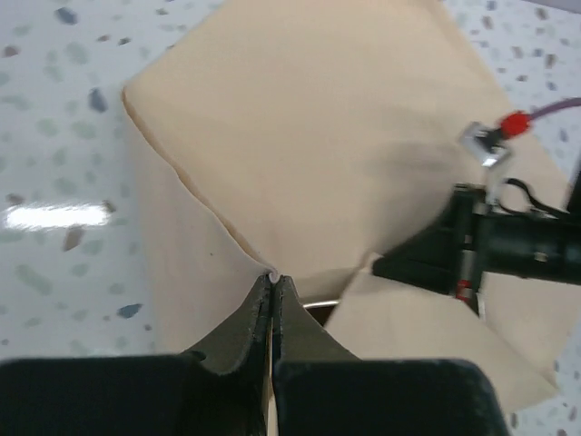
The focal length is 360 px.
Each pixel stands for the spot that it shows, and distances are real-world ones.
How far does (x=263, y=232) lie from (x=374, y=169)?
5.63 inches

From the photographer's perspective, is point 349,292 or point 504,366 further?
point 504,366

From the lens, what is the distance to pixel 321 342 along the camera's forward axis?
7.9 cm

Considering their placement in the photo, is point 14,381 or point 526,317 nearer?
point 14,381

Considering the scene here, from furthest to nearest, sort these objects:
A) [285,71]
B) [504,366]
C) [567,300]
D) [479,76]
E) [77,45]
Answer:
[567,300] → [479,76] → [504,366] → [285,71] → [77,45]

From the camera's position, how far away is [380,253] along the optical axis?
0.392m

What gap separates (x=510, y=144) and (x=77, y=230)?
0.508 meters

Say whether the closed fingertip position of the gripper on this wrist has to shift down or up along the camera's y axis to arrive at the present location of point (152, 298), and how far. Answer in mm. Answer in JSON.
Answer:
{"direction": "down", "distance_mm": 44}

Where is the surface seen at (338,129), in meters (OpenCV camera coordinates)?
(0.044, -0.097, 0.376)

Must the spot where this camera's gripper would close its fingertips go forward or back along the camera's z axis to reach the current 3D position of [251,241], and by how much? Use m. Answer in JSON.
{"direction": "forward", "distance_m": 0.196}

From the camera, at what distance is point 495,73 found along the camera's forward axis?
458 mm

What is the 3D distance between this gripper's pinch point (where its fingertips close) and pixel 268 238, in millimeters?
202

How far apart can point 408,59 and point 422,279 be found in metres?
0.251

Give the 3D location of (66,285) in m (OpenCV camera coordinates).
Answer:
(-0.190, 0.053, 0.289)

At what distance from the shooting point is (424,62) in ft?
1.360

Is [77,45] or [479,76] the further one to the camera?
[479,76]

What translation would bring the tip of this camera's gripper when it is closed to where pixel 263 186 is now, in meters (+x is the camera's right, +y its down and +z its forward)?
(-0.024, -0.058, 0.201)

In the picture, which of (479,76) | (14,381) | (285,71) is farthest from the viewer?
(479,76)

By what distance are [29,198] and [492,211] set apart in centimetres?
38.9

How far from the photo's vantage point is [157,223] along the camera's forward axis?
0.301 meters

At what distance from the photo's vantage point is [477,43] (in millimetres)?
449

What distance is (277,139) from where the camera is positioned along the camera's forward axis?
0.354m

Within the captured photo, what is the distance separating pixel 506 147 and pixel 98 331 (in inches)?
14.97

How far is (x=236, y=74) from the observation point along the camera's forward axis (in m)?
0.340

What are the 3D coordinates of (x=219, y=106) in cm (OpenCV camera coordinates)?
(-7.3, -10.8, 33.4)

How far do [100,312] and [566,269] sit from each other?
39.4 centimetres

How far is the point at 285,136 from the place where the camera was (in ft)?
1.170
